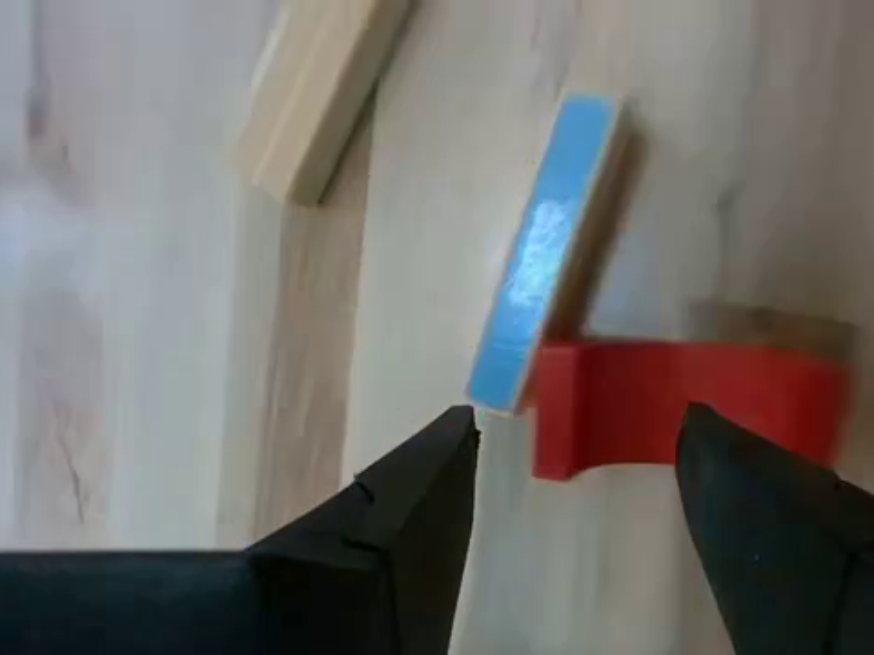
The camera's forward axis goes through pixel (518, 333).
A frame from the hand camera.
Prompt: Estimate the tan bar's position minus the fingertip point, component-wise along the camera axes x right, y down, z forward, in cm.
Response: (-6.0, -8.1, 4.1)

